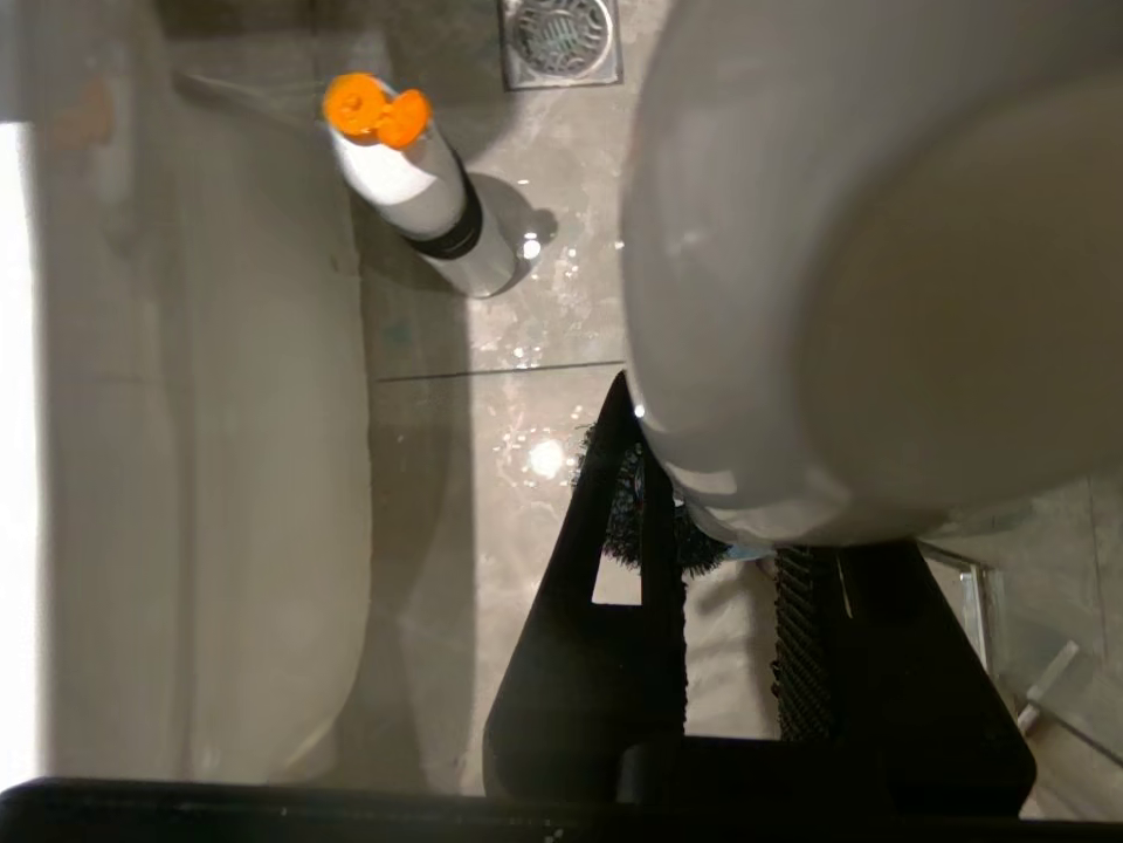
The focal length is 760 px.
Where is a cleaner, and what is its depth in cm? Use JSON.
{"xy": [401, 165], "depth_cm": 39.2}
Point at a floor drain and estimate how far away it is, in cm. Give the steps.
Pixel: (573, 45)
Edges: (504, 44), (615, 42)
Span in the image = sqrt((615 - 504)^2 + (44 - 42)^2) = 111 px
Real span: about 9.7 cm
Distance = focal length * real span / span in the image = 760 * 9.7 / 111 = 66.4 cm
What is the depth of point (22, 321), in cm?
21.6
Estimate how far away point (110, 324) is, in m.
0.252
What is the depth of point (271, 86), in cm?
64.7
